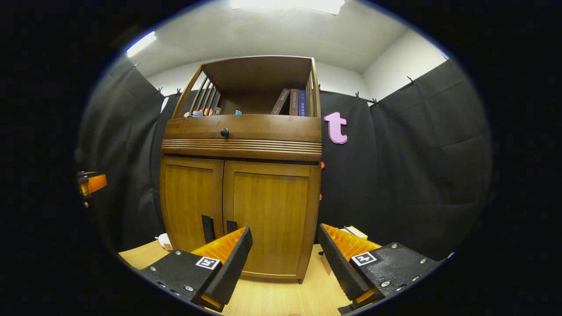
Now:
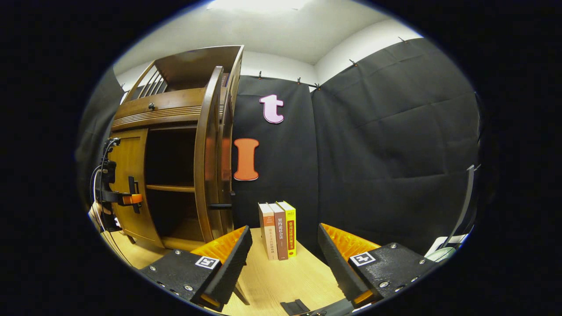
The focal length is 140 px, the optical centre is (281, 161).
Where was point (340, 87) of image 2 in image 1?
[401, 107]
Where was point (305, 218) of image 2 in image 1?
hidden
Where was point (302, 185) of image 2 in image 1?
[358, 205]
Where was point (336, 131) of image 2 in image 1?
[395, 155]
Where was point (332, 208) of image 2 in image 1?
[379, 229]
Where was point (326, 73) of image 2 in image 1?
[378, 86]
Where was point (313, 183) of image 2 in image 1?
[367, 204]
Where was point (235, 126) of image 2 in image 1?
hidden
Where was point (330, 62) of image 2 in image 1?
[381, 74]
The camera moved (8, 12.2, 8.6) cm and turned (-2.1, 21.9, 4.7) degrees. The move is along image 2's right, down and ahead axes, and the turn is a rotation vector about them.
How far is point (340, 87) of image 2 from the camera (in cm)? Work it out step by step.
Match in image 1: (401, 107)
Lens distortion: too large to triangulate
Estimated depth ≈ 99.8 cm
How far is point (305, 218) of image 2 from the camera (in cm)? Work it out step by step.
Match in image 1: hidden, so can't triangulate
Estimated depth ≈ 103.9 cm
